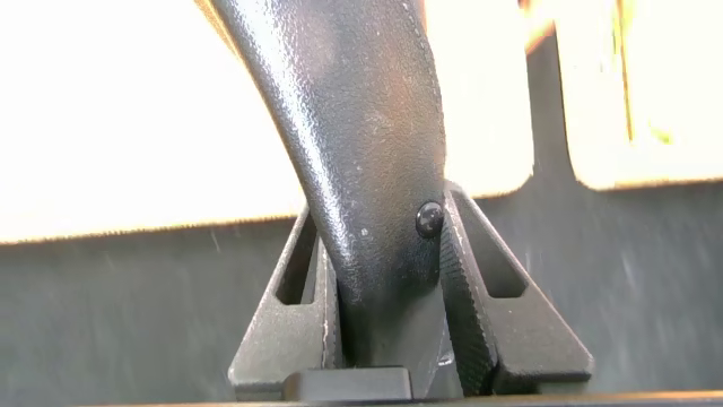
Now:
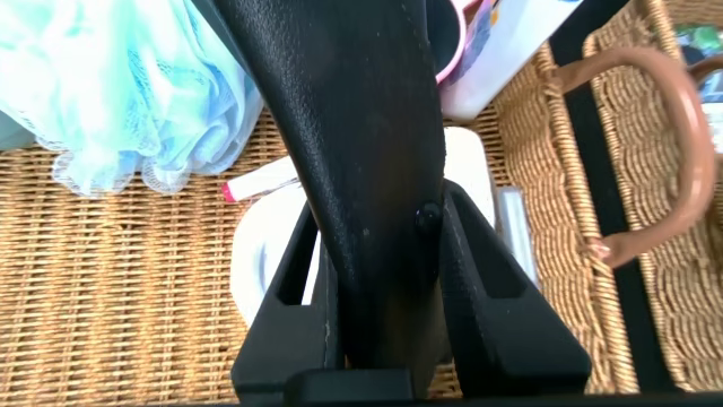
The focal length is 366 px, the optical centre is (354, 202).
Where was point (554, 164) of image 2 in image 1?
out of view
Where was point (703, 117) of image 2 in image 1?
out of view
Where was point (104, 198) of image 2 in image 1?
out of view
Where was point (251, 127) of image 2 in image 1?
out of view
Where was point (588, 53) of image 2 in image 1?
out of view
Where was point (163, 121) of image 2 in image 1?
out of view
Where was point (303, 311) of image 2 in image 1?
on the gripper
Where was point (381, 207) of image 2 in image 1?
on the gripper
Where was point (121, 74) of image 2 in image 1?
out of view
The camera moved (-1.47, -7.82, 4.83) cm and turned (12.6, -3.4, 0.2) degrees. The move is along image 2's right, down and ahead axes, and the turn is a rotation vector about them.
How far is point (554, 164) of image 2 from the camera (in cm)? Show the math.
Same point in image 1: out of view, so can't triangulate
Estimated depth ≈ 22.5 cm
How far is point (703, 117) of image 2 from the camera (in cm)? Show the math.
Same point in image 1: out of view, so can't triangulate
Estimated depth ≈ 15.7 cm
